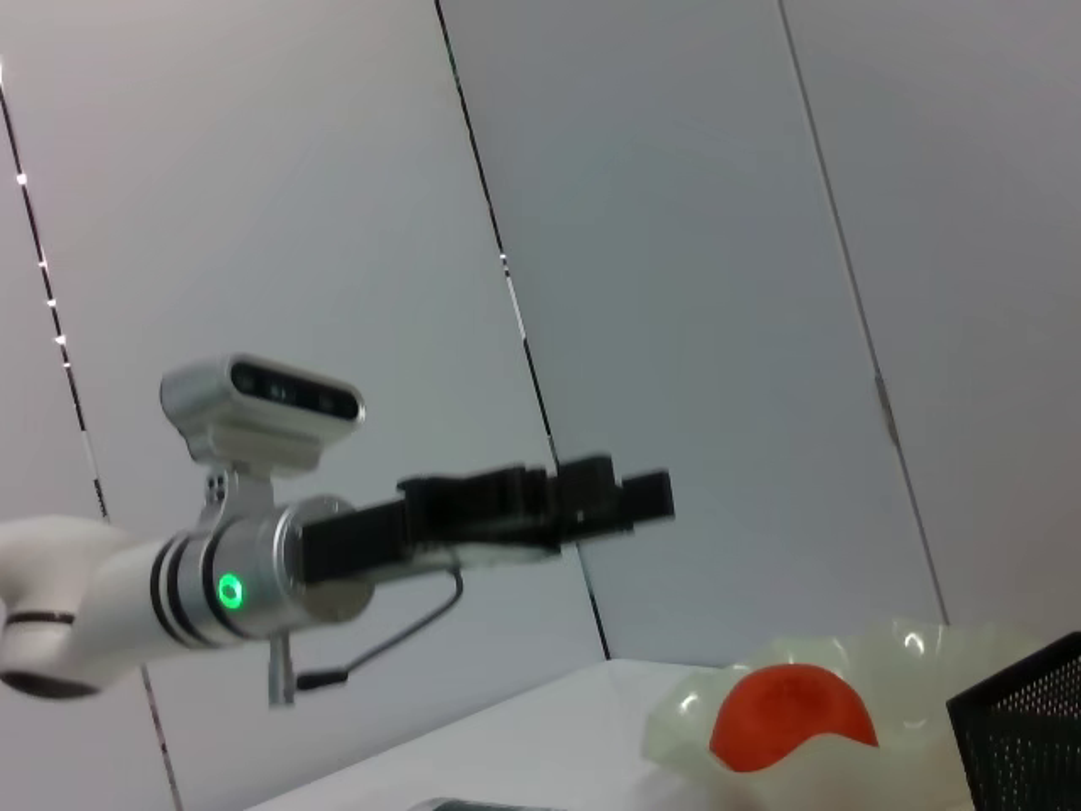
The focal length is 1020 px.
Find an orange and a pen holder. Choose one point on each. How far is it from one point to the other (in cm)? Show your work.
Orange: at (793, 718), depth ≈ 52.5 cm
Pen holder: at (1031, 744), depth ≈ 31.0 cm
Gap across the image ≈ 6.1 cm
Depth gap = 52.5 - 31.0 = 21.5 cm
Distance = √(gap across the image² + depth gap²) = √(6.1² + 21.5²) = 22.3 cm
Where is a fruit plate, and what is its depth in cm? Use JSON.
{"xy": [879, 649], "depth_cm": 64.3}
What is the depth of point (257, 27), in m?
0.93
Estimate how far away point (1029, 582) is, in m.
0.61
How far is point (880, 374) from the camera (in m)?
0.67
